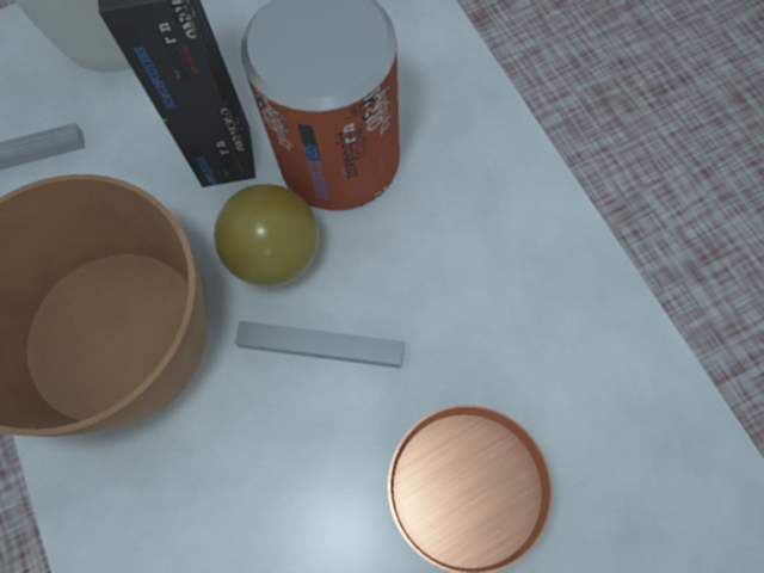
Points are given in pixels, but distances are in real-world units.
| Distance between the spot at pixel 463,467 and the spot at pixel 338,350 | 90 mm |
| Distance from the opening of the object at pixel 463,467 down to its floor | 17 mm |
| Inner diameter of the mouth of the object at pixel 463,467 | 77 mm |
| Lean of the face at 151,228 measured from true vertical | 12 degrees |
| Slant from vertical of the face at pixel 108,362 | 90 degrees |
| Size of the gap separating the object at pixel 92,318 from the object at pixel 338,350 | 16 mm |
